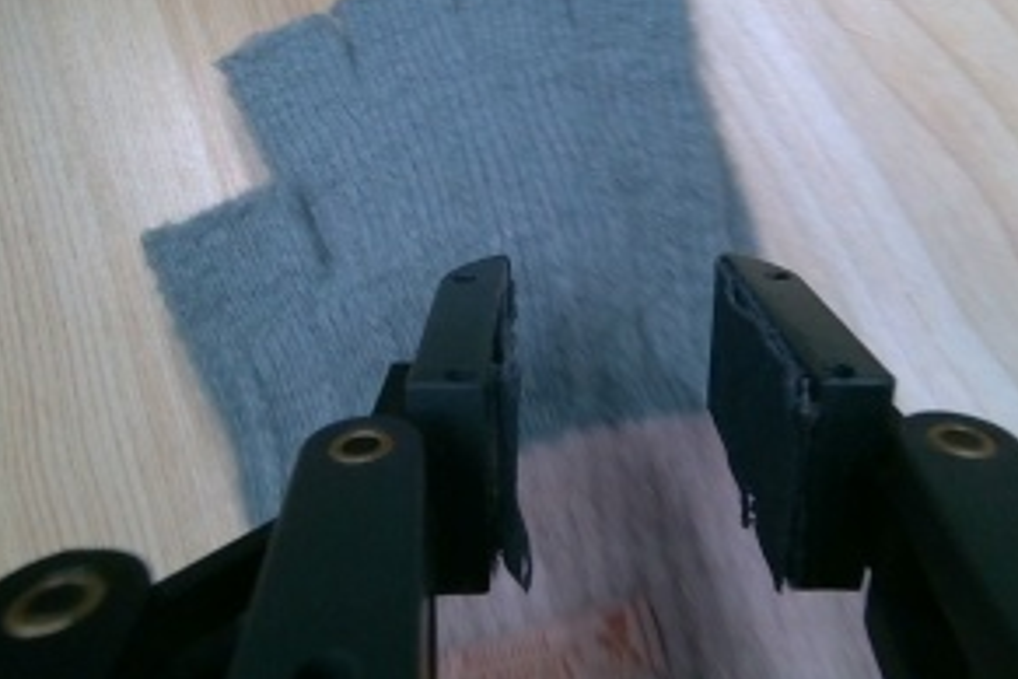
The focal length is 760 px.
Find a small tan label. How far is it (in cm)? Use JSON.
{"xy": [596, 649], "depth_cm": 13.7}
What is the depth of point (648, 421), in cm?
14.6
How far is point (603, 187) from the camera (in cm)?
15.3
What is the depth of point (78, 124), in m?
0.17
